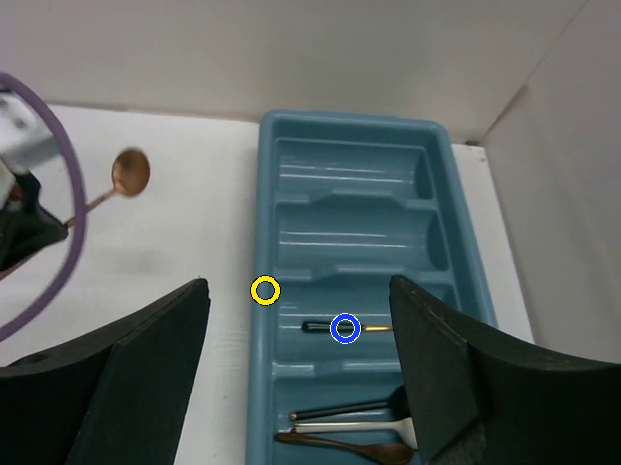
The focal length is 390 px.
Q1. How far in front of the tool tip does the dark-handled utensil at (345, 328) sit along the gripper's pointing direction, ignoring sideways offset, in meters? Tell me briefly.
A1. Close to 0.155 metres.

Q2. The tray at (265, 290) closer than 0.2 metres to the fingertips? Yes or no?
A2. no

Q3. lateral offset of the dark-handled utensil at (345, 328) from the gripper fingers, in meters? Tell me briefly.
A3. Probably 0.050 metres right.

